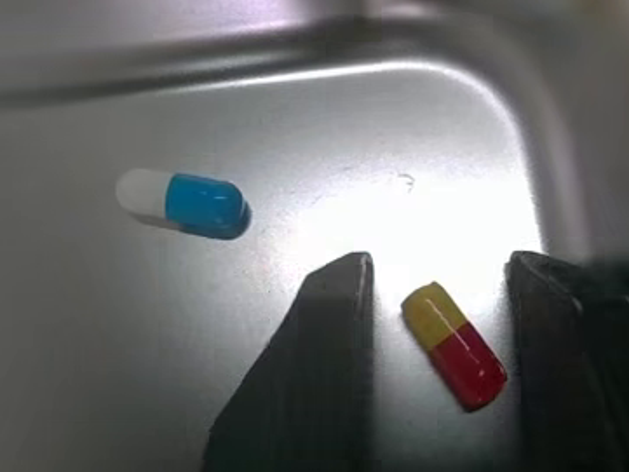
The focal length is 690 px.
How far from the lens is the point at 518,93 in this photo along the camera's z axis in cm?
10.6

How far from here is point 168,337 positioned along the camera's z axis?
0.107m

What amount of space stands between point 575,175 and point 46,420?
0.087m

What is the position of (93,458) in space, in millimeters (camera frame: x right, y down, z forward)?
(-32, 32, 104)

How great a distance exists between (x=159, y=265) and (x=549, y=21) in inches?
2.75

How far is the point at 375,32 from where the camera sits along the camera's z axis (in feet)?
0.362

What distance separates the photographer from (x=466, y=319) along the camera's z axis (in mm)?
101

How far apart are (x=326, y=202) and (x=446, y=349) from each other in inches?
1.16

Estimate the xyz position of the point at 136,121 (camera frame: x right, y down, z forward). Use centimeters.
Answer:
(-2.9, -1.9, 11.6)

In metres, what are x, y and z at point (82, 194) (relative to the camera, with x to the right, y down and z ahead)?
(-0.037, -0.007, 0.115)

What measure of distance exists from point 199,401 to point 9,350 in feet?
0.101

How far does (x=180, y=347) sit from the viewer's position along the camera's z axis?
10.7 centimetres

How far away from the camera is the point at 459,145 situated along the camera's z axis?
10.8 cm

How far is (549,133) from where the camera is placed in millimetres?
104

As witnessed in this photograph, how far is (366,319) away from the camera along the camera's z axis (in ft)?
0.290

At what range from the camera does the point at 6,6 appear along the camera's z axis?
110 mm

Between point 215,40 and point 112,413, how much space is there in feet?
0.197

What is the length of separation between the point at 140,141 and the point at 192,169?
1.0 cm
